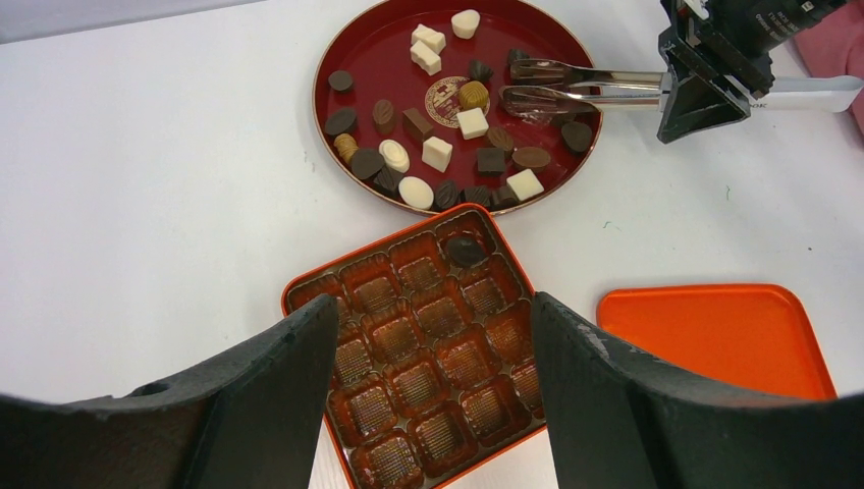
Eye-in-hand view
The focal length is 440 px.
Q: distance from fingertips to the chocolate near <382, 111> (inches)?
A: about 13.6 inches
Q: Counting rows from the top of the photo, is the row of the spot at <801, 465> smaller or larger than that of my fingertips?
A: larger
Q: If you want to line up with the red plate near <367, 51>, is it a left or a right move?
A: left
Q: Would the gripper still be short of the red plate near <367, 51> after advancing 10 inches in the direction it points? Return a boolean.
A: true
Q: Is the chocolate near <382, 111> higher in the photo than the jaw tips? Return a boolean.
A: true
